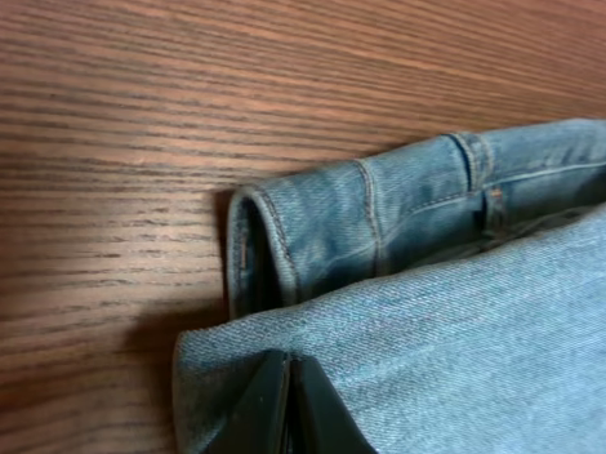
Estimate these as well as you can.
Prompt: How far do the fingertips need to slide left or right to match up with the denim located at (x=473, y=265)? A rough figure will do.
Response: right by 0.06 m

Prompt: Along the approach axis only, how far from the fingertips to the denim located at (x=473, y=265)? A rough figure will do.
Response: around 0.04 m

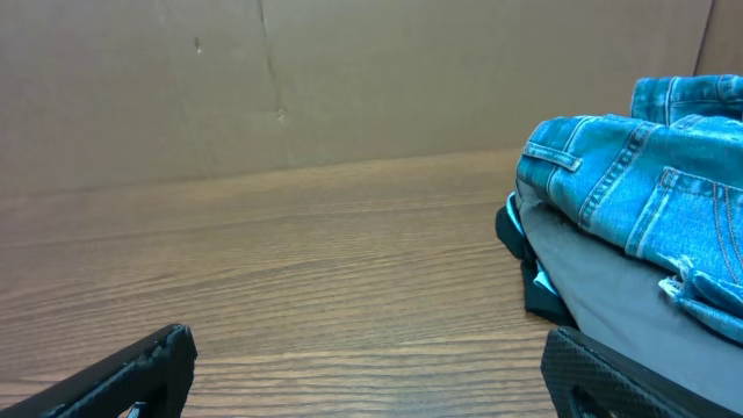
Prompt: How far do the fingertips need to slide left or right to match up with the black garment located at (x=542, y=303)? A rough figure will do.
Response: right by 0.14 m

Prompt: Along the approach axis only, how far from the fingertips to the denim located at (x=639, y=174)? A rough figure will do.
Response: around 0.20 m

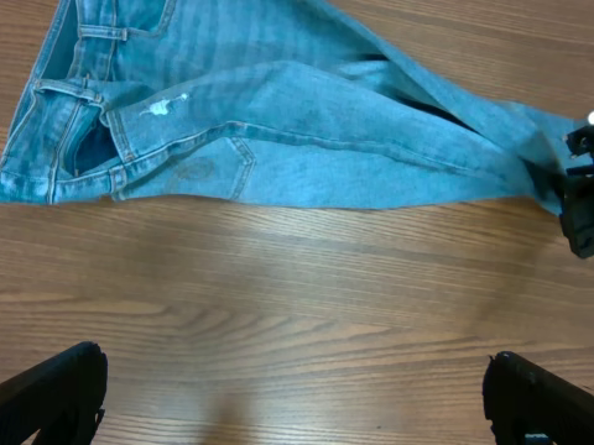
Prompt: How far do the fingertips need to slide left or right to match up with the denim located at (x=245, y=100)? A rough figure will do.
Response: left by 0.05 m

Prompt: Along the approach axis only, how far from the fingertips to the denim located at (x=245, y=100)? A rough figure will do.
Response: around 0.36 m

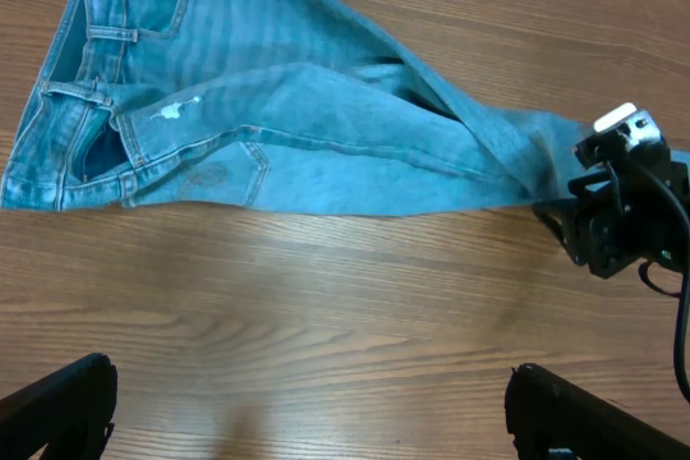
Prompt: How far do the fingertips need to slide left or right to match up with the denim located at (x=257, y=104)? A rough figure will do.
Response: left by 0.06 m

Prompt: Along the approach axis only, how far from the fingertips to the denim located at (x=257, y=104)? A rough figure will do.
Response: around 0.35 m

